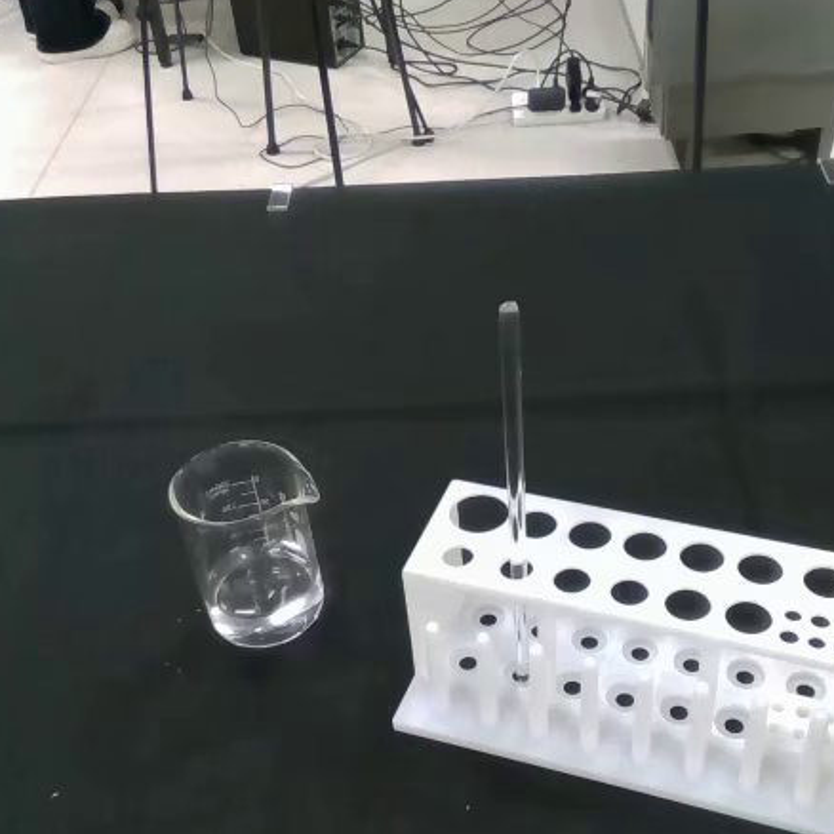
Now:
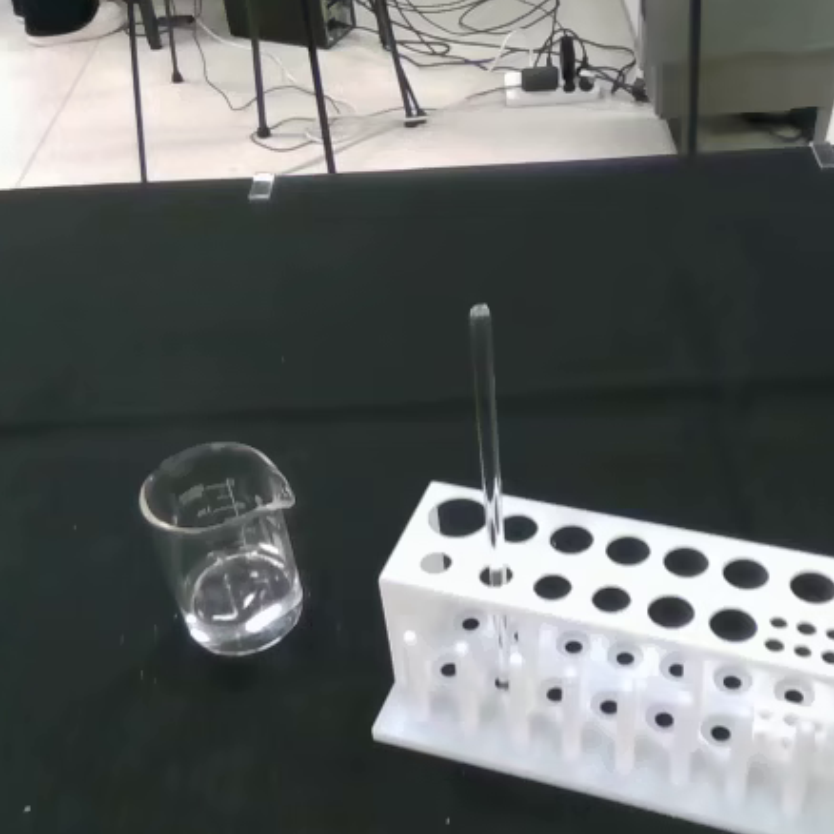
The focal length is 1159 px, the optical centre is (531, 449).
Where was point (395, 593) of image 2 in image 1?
[417, 585]
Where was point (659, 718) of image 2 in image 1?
[674, 711]
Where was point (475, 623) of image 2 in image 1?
[492, 619]
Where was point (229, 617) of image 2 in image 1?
[251, 612]
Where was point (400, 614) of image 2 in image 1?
[422, 606]
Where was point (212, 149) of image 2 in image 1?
[221, 165]
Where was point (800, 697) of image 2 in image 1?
[812, 692]
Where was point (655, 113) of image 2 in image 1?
[661, 133]
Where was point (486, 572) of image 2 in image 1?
[507, 565]
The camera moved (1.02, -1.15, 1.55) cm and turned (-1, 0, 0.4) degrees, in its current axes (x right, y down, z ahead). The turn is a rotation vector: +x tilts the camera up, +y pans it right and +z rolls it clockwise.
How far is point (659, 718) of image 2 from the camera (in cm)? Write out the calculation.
Same point in image 1: (674, 711)
Lens distortion: small
With the camera's turn undone = (674, 711) rotated by (1, 0, -0.4) degrees = (675, 689)
Disparity in y = 689 − 718 = -29 px
Pixels from centre = 689 − 449 = 240 px
Depth = (focal length × move down − pixels from centre × move ahead) / disparity = (1159 × (-1.15) − 240 × 1.55) / (-29) = (-1332.85 − 372) / (-29) = -1704.85 / (-29) = 58.8 cm
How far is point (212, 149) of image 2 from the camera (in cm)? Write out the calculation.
Same point in image 1: (221, 165)
Lens distortion: small
With the camera's turn undone = (221, 165) rotated by (1, 0, -0.4) degrees = (218, 146)
Disparity in x = 218 − 212 = 6 px, too small to triangulate
Depth ≈ 264.5 cm
